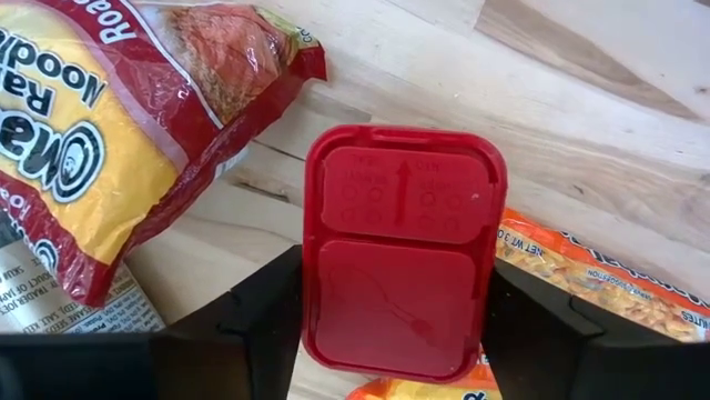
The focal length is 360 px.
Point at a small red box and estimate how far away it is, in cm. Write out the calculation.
Pixel: (401, 261)
Opposite edges: (303, 239), (493, 263)
Span in the image = √((493 - 303)² + (263 - 239)²) = 192 px
Actual span ≈ 4.6 cm
Distance from the camera = focal length × actual span / span in the image = 360 × 4.6 / 192 = 8.6 cm
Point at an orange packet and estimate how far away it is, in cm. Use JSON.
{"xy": [600, 277], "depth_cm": 14.9}
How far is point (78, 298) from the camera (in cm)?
9.4
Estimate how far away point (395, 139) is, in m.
0.08
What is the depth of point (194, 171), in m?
0.11
